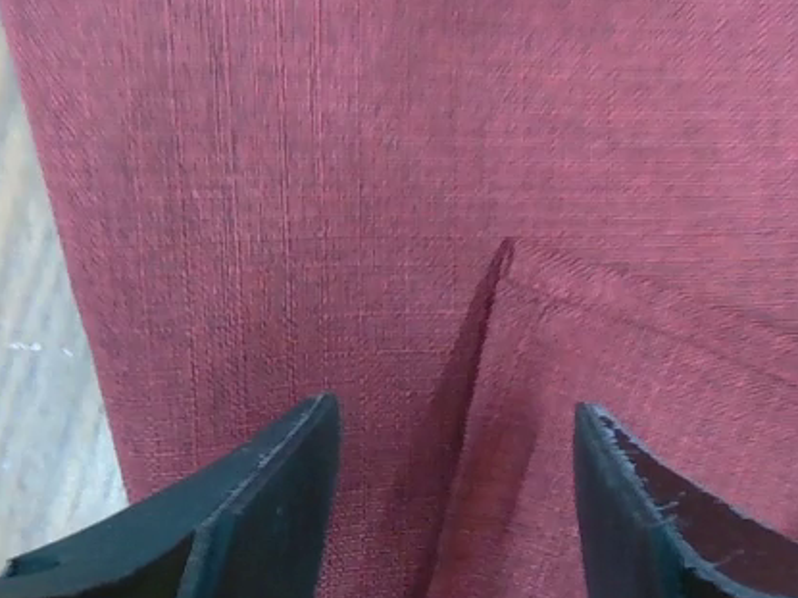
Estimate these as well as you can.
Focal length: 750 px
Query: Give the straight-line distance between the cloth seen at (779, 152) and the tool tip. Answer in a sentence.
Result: The distance separating the cloth seen at (779, 152) from the fingertips is 9.7cm.
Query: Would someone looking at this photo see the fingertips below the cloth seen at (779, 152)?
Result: Yes.
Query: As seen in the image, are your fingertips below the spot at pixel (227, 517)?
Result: No.
